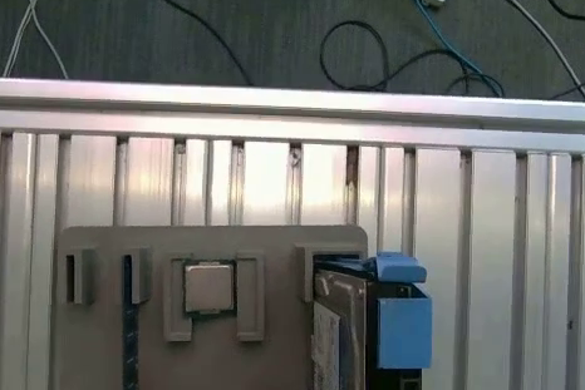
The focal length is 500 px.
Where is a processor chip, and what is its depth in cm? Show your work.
Position in the image: (209, 289)
Opposite edges: (209, 262), (209, 314)
Apparent span = 314 - 262 = 52 px
Real span: about 3.3 cm
Distance from the camera = focal length * real span / apparent span = 500 * 3.3 / 52 = 31.7 cm
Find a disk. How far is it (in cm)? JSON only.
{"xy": [339, 354], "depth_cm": 22.8}
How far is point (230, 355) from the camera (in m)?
0.33
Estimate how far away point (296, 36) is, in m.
1.19
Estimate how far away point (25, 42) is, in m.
1.19
